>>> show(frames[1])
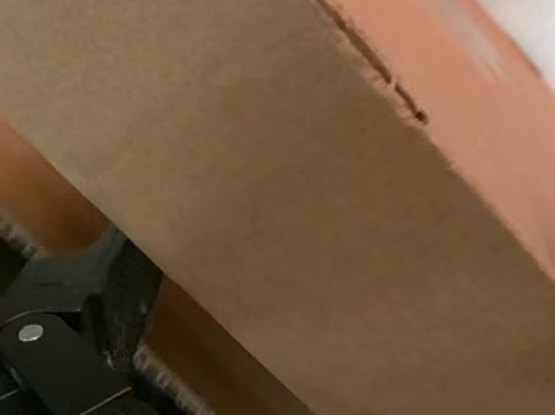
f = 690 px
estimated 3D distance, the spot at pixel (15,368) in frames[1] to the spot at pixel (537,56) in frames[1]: 0.307 meters.
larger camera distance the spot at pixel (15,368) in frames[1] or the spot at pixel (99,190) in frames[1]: The spot at pixel (99,190) in frames[1].
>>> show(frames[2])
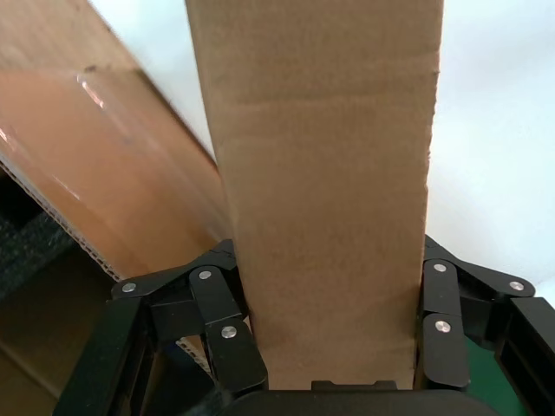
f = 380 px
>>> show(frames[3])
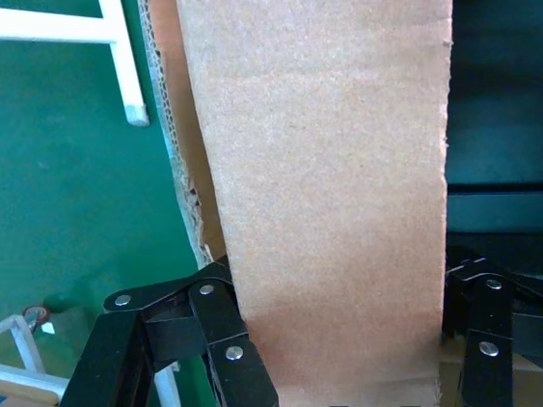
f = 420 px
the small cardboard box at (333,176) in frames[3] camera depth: 0.100 meters.
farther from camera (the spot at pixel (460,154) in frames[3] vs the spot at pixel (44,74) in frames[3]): The spot at pixel (44,74) in frames[3].
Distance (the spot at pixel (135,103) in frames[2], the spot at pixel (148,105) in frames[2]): 0.017 meters.
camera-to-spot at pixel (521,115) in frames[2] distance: 0.358 meters.
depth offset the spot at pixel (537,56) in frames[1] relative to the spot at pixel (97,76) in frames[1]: 0.220 meters.
